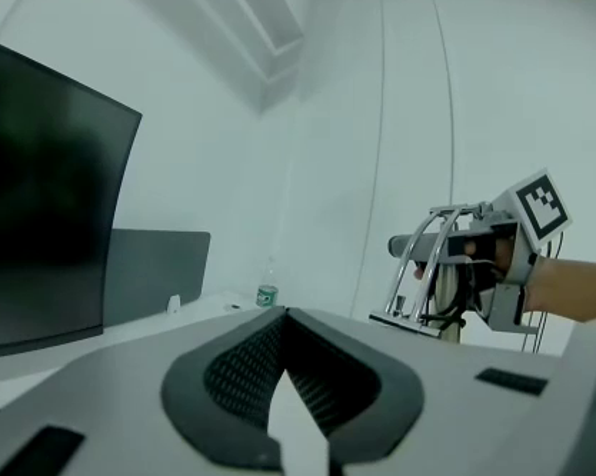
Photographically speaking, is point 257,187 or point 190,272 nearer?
point 190,272

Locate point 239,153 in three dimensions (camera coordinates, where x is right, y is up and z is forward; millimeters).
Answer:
(-233, 333, 791)

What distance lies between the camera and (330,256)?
857 millimetres

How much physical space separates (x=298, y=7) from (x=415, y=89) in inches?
28.52

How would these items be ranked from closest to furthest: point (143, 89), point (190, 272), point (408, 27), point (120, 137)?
point (120, 137), point (143, 89), point (190, 272), point (408, 27)

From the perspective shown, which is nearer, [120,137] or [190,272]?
[120,137]

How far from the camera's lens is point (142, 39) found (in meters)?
0.307

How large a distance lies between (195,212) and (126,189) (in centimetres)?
24.8

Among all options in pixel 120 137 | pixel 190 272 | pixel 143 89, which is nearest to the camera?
pixel 120 137

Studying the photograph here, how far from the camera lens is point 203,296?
29.35 inches

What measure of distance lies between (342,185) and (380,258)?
1.051ft

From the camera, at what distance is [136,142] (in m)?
0.406

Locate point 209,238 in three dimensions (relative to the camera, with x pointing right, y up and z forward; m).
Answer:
(-0.286, -0.005, 0.666)

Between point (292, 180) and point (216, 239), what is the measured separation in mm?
399

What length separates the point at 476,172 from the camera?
2.189ft

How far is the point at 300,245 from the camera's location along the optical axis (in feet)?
2.943

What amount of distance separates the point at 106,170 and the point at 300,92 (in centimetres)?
91.9

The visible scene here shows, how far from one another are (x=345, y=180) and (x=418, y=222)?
1.054 feet

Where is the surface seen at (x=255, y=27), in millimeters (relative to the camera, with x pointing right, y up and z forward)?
(-171, 872, 637)

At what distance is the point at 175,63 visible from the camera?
16.37 inches

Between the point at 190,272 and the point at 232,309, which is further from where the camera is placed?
the point at 232,309

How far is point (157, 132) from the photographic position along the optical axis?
1.484ft

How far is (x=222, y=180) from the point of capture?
0.740m
